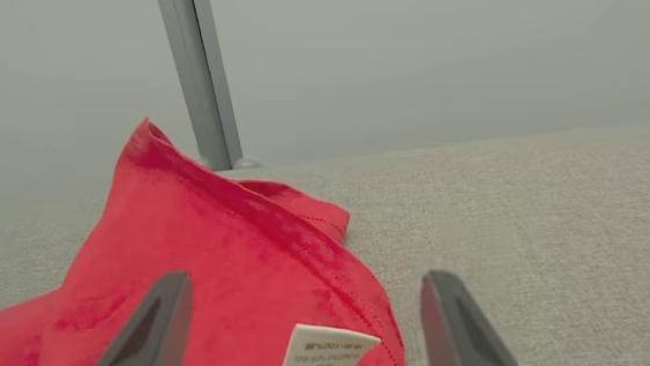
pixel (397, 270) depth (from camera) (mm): 290
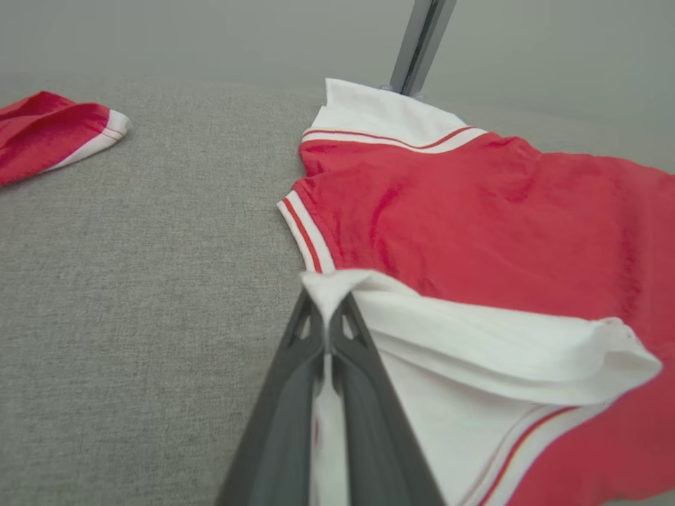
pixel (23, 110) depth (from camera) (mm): 218
